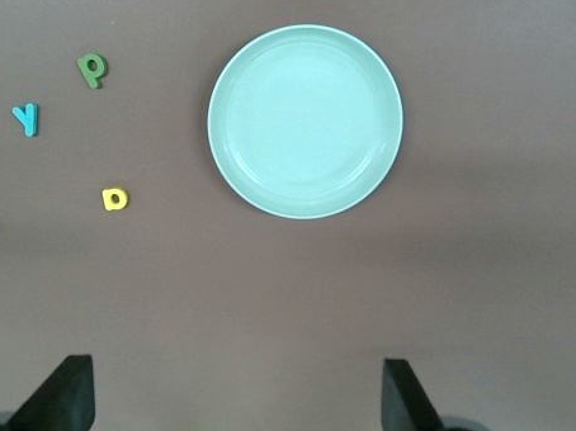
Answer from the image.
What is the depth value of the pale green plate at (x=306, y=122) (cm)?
51.5
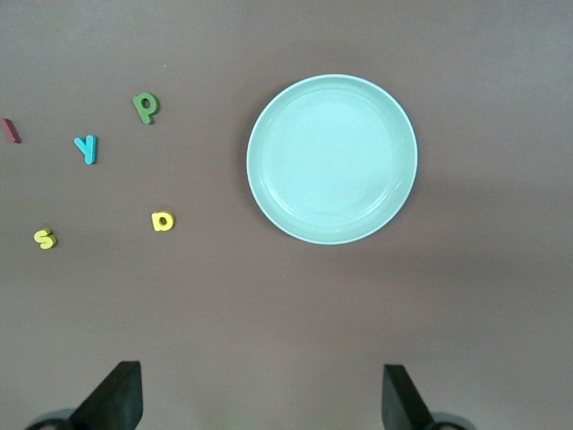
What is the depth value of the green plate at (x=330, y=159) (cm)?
49.4
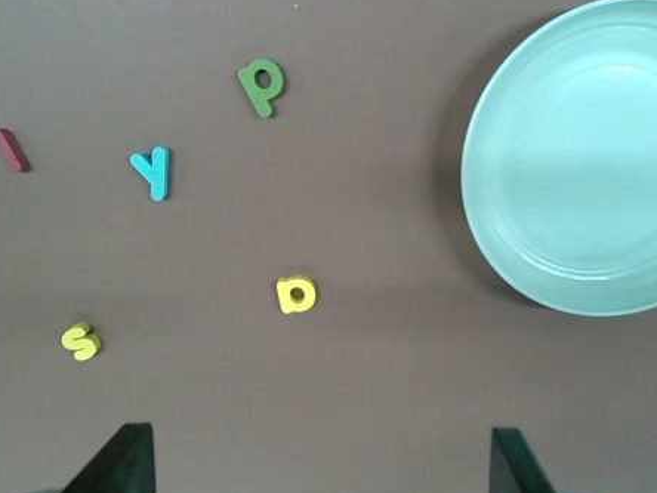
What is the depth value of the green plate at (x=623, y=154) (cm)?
35.4
